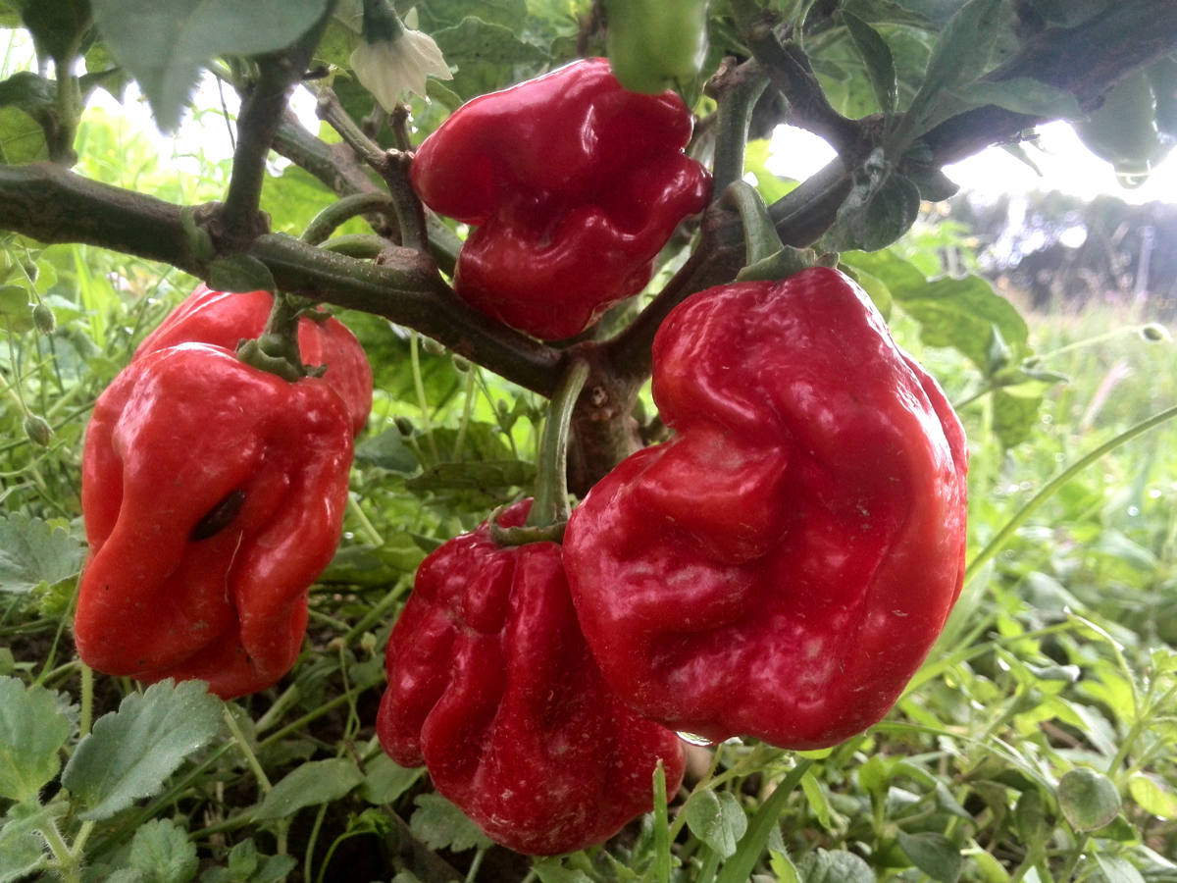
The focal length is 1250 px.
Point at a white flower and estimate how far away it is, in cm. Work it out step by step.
Location: (398, 66)
Edge pixels: (355, 75), (443, 58)
Span in the image = √((443 - 355)² + (75 - 58)²) = 90 px
True span ≈ 1.1 cm
Distance from the camera = focal length × true span / span in the image = 1250 × 1.1 / 90 = 15.3 cm
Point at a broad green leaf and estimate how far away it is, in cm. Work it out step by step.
Location: (141, 746)
Edge pixels: (76, 796), (208, 693)
Span in the image = √((208 - 76)² + (796 - 693)²) = 167 px
True span ≈ 2.0 cm
Distance from the camera = focal length × true span / span in the image = 1250 × 2.0 / 167 = 15.0 cm
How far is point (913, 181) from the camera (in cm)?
14.4
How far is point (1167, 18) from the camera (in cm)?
13.4
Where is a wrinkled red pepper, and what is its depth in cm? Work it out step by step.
Location: (776, 522)
Edge pixels: (719, 737), (836, 271)
Span in the image = √((836 - 719)² + (737 - 271)²) = 480 px
True span ≈ 5.5 cm
Distance from the camera = focal length × true span / span in the image = 1250 × 5.5 / 480 = 14.3 cm
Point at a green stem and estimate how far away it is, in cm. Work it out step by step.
Location: (557, 449)
Edge pixels: (542, 526), (573, 359)
Span in the image = √((573 - 542)² + (526 - 359)²) = 170 px
True span ≈ 2.4 cm
Distance from the camera = focal length × true span / span in the image = 1250 × 2.4 / 170 = 17.6 cm
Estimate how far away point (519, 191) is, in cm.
17.5
